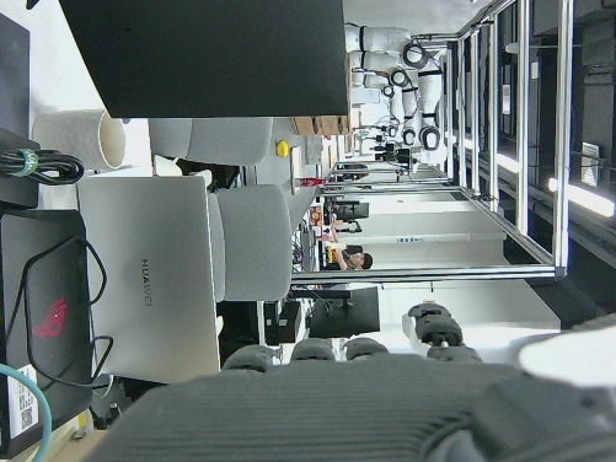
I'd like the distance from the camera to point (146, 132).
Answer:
1.037 m
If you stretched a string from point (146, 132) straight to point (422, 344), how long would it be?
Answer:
0.951 m
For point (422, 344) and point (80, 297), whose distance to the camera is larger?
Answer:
point (80, 297)
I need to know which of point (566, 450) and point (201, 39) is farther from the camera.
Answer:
point (201, 39)
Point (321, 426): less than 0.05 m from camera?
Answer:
nope
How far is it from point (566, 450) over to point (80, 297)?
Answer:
0.787 m
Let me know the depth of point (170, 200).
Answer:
0.791 m
